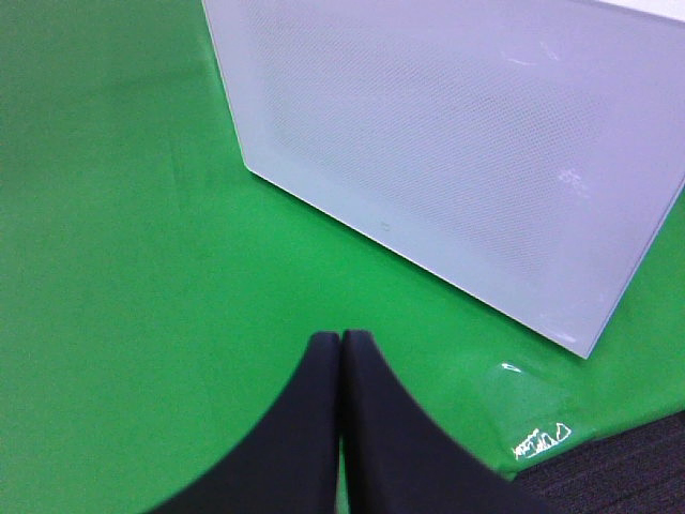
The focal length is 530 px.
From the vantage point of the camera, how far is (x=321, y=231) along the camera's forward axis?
1.559 feet

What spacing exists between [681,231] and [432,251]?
0.734ft

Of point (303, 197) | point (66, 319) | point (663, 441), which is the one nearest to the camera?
point (663, 441)

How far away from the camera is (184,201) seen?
20.28 inches

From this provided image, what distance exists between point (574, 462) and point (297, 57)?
32.0 centimetres

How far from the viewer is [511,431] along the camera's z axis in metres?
0.347

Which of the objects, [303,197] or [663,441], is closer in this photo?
[663,441]

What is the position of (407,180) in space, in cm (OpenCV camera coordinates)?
(4.6, -3.7, 36.3)

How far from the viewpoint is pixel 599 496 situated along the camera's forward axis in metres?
0.321

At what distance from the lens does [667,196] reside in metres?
0.235

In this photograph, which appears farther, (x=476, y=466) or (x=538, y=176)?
(x=538, y=176)

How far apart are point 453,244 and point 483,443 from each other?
131mm

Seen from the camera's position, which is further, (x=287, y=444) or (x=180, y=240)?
(x=180, y=240)

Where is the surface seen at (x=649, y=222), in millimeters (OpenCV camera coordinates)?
(144, -5, 248)

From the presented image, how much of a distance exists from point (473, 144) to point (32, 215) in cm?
43.4

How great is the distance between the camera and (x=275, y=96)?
41.6 centimetres

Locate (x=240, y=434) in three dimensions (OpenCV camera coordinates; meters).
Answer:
(-0.068, 0.136, 0.359)

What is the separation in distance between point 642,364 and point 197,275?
1.139 feet

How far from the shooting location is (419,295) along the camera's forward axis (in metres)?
0.422

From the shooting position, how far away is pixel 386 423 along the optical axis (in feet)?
0.262

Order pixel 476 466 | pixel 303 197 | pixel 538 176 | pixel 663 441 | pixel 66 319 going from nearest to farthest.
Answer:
pixel 476 466 < pixel 538 176 < pixel 663 441 < pixel 66 319 < pixel 303 197

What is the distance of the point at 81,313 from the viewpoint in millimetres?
437

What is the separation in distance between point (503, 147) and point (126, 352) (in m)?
0.312
